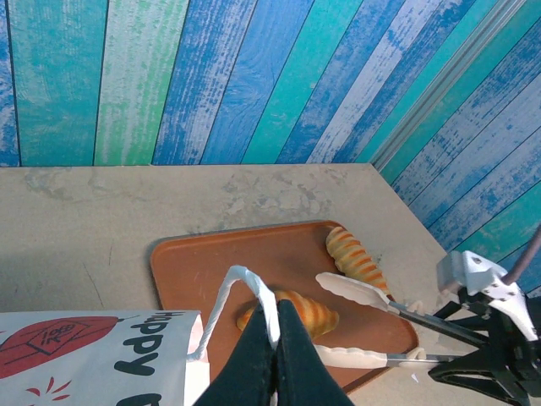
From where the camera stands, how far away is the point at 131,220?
47.1 centimetres

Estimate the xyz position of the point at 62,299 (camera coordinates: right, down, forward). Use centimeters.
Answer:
(-23.4, 10.6, 36.4)

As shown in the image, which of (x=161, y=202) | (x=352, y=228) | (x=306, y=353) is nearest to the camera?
(x=306, y=353)

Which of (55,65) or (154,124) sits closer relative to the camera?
(55,65)

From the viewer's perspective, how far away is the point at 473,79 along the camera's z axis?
764 millimetres

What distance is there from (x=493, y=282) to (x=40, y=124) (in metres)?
0.56

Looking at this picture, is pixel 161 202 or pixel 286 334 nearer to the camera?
pixel 286 334

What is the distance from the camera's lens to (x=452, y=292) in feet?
0.93

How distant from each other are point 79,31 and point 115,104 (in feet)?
0.35

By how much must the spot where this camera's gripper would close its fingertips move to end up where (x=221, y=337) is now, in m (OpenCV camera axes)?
(-0.064, 0.132, 0.312)

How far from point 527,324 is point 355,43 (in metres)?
0.53

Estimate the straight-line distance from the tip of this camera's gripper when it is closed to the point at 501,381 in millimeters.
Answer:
285

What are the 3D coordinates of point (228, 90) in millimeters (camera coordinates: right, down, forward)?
(-73, -190, 556)

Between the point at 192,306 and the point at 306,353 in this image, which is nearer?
the point at 306,353

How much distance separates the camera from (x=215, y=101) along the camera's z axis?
560 mm

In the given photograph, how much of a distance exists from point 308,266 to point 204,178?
0.24 metres

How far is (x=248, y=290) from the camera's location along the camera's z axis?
471 mm

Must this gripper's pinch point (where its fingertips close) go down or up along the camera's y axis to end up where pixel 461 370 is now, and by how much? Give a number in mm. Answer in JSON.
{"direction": "down", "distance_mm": 120}

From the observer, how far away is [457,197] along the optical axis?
0.81 meters

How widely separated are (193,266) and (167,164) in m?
0.23

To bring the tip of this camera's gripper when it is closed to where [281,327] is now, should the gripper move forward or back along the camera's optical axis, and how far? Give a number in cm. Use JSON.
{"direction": "back", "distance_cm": 2.1}

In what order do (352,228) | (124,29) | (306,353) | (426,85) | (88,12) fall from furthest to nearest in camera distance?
(426,85)
(352,228)
(124,29)
(88,12)
(306,353)

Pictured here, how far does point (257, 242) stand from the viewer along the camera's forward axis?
1.776ft

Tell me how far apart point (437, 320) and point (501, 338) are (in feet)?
0.21

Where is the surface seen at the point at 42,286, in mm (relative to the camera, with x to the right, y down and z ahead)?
(-255, 92, 364)

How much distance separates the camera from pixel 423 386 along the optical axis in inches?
19.33

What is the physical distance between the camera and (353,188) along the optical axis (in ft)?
2.62
